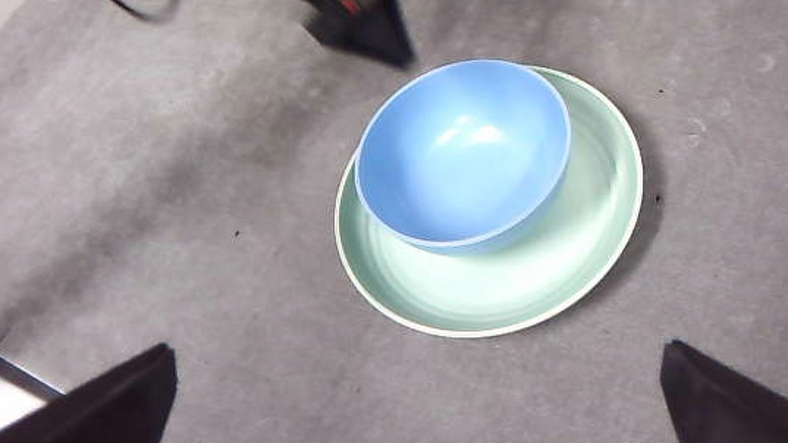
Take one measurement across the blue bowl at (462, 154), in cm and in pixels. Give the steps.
Physical size: about 13.1 cm
Edge pixels: (407, 239), (522, 66)
Apparent size = sqrt((522 - 407)^2 + (239 - 66)^2) = 208 px
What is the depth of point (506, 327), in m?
0.365
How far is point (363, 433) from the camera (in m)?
0.391
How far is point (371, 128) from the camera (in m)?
0.438
